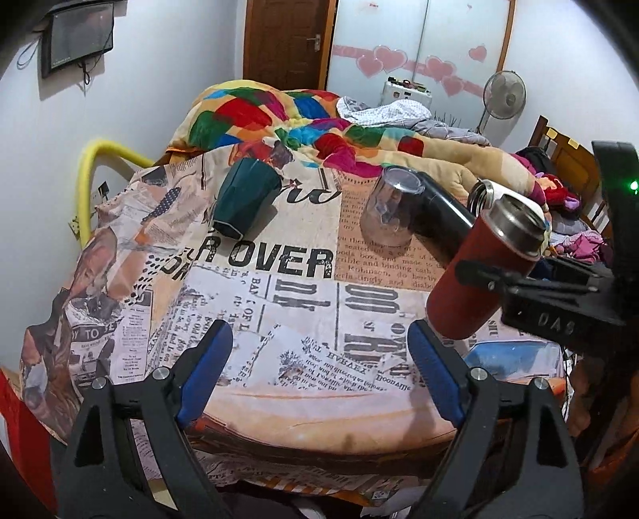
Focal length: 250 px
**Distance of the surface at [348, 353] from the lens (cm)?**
21.4 cm

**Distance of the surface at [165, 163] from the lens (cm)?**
63.3 cm

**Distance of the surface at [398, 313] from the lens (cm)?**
24.4 cm

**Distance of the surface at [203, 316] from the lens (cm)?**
22.5 cm

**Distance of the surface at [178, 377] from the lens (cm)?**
6.8 cm

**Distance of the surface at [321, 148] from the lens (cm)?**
67.3 cm

